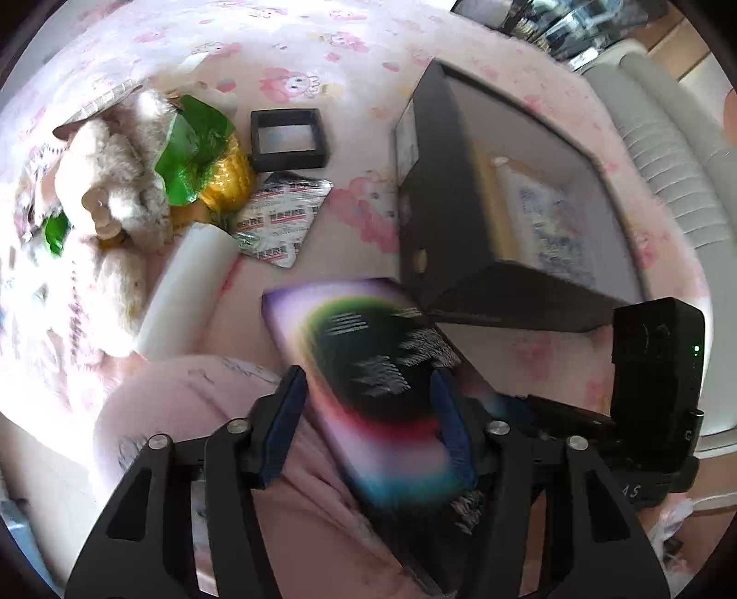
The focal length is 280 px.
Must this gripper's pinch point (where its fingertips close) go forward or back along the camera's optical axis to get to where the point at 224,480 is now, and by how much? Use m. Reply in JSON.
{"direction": "back", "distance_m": 0.074}

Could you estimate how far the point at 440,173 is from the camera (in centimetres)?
17.7

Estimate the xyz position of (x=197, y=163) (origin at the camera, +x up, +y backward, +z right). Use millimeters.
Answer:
(93, -149, -113)

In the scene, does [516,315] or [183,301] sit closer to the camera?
[183,301]

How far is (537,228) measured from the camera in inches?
10.20

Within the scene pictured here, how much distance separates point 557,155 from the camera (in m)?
0.28

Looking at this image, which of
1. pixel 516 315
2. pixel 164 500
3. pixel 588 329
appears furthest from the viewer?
pixel 588 329

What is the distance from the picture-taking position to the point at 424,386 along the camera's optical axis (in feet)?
0.44

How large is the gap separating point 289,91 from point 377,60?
18.0cm

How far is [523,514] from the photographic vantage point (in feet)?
0.14

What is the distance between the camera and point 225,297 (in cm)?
17.8

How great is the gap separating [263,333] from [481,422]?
145 millimetres

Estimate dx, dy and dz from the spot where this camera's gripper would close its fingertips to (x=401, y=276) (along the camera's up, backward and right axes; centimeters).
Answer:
(5.5, -8.9, 2.7)

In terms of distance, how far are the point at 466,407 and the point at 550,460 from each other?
3.7cm

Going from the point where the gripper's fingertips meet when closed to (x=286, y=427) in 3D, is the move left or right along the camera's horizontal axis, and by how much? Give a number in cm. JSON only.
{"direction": "left", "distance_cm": 2.8}

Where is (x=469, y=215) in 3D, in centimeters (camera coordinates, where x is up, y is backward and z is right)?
(4.8, -14.6, 5.7)

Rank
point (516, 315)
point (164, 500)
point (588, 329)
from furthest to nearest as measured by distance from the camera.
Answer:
point (588, 329)
point (516, 315)
point (164, 500)

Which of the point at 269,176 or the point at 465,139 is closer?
the point at 465,139

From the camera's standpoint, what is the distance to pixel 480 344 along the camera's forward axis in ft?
0.75

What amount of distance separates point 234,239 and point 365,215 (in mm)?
107

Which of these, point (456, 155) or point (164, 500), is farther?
point (456, 155)

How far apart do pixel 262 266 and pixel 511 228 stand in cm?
22.8

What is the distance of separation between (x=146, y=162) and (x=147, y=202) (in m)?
0.03

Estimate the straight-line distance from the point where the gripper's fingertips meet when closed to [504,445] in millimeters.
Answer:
74

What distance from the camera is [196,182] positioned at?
6.08 inches

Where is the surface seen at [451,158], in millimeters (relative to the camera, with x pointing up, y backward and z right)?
(95, -166, 56)

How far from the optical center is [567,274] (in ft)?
0.84
